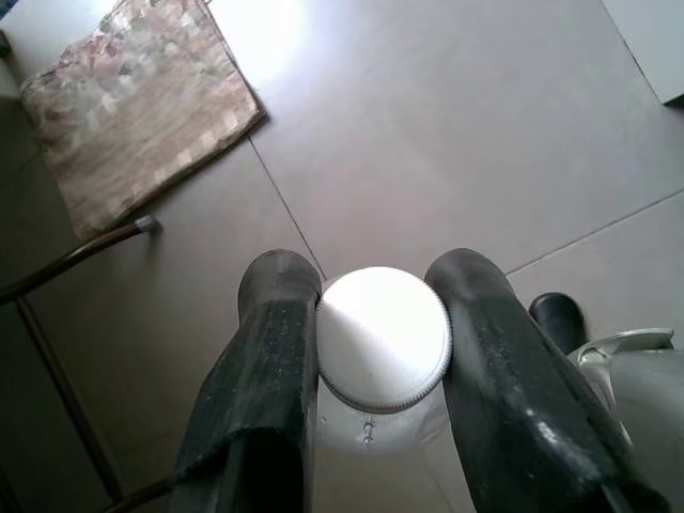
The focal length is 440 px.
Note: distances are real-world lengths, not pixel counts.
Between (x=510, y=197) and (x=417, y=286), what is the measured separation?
1.863 feet

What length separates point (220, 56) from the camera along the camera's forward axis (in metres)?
0.683

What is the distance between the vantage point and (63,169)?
79.1 cm

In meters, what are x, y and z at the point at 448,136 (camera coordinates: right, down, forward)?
(0.142, -0.173, 0.617)

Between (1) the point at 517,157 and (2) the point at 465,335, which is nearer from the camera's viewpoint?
(2) the point at 465,335

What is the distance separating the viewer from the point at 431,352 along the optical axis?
8.1 centimetres

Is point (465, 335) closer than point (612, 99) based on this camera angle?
Yes

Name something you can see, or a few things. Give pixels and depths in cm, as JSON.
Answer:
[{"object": "white-capped bottle", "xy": [384, 337], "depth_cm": 8.2}, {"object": "mat", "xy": [133, 102], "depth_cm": 73.3}, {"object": "tiled floor", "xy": [449, 139], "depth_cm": 61.7}]

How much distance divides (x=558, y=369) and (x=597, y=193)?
2.001 ft

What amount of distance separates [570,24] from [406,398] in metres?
0.650

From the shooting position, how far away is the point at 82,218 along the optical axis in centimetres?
78.8

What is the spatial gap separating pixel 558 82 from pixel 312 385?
0.639 metres

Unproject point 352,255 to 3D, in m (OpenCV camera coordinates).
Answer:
(0.005, -0.003, 0.674)

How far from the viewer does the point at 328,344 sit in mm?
81

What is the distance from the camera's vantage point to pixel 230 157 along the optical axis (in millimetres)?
706

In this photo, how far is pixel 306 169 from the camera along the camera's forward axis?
0.676m

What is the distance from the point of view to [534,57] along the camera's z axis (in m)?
0.578

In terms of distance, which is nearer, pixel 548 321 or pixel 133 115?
pixel 548 321
